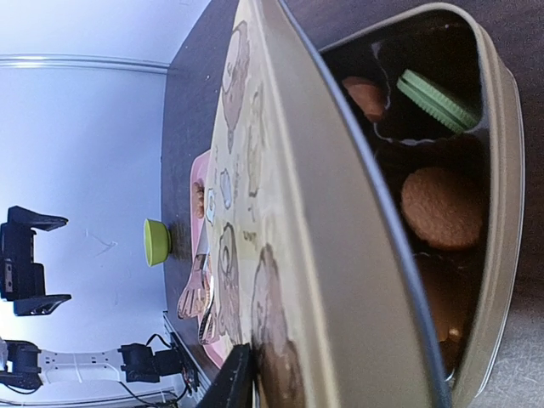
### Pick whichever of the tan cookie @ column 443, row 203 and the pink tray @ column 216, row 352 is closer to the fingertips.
the tan cookie

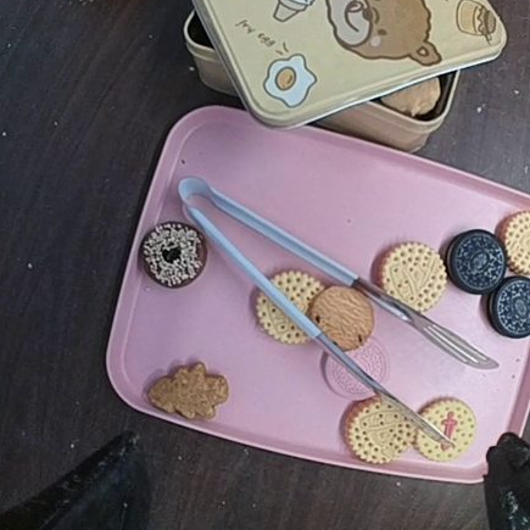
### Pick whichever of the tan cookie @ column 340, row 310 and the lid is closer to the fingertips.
the tan cookie

